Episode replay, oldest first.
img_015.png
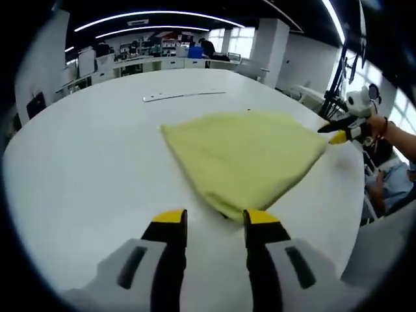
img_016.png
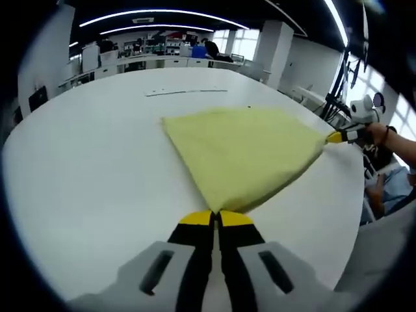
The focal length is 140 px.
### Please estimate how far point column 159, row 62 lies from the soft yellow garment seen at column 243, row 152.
I get 2.60 meters.

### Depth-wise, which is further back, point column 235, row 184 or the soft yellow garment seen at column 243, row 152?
That's the soft yellow garment seen at column 243, row 152.

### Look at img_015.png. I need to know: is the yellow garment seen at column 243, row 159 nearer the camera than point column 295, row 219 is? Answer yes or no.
No.

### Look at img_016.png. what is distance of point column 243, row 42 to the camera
Close to 4.40 meters.

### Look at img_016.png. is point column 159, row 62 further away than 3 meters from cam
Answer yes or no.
No.

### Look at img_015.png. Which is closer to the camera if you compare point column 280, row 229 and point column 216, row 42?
Point column 280, row 229 is nearer the lens.

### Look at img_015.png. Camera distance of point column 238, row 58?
It's roughly 3.72 meters from the lens.

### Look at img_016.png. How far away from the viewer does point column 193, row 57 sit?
About 2.09 meters from the camera.

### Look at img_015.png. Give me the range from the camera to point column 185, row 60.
Approximately 1.89 meters.

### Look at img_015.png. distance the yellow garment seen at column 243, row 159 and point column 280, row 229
They're about 0.14 meters apart.

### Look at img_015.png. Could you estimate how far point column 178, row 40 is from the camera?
Point column 178, row 40 sits about 4.32 meters away.

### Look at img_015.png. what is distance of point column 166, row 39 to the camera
The depth is 4.11 meters.

